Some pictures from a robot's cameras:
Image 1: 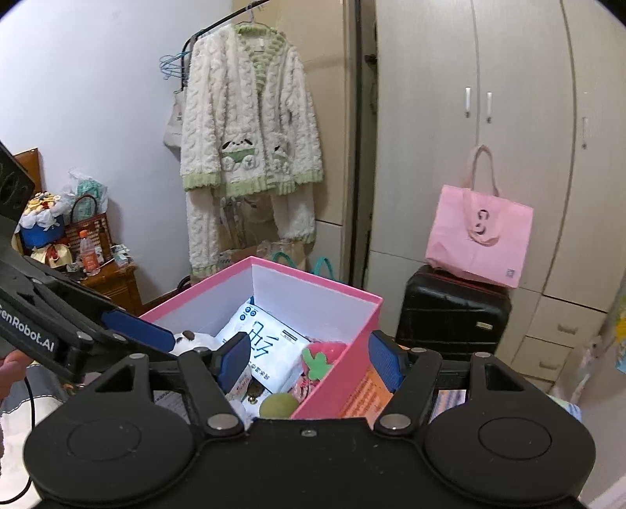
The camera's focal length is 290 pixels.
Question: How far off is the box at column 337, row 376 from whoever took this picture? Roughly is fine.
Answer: 24 cm

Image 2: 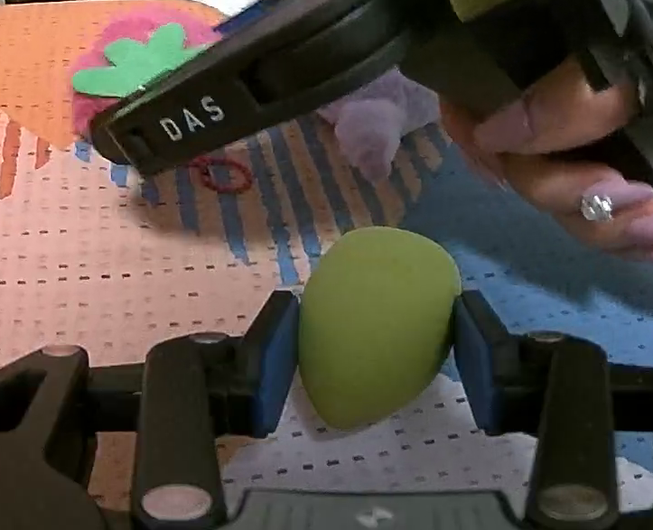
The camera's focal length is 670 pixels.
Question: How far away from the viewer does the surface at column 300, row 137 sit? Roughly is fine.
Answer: 25 cm

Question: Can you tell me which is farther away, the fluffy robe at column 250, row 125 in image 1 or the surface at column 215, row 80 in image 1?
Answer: the fluffy robe at column 250, row 125 in image 1

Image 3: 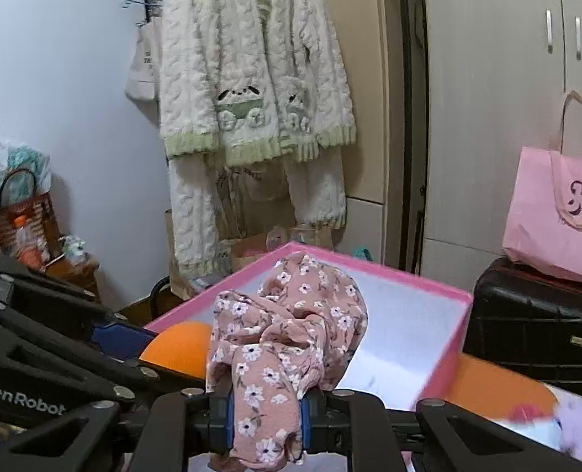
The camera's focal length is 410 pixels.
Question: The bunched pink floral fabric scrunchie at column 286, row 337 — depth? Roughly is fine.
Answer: 12 cm

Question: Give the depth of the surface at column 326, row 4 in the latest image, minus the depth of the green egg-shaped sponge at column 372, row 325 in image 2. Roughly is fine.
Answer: 96 cm

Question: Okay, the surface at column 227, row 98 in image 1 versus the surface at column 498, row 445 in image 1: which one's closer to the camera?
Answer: the surface at column 498, row 445 in image 1

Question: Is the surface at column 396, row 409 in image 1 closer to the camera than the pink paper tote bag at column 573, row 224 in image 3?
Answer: yes

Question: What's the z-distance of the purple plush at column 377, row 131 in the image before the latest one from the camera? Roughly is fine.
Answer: 22 cm

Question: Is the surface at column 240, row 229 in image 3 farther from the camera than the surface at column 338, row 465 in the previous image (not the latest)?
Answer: yes

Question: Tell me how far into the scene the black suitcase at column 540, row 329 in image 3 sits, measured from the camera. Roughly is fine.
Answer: 74 cm

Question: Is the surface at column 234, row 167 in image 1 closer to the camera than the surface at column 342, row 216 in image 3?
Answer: yes

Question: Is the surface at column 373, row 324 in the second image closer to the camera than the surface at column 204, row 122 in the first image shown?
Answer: yes

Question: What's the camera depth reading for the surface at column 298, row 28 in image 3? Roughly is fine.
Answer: 100 cm

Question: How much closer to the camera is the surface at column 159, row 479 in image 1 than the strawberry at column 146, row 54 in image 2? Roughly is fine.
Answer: 18 cm

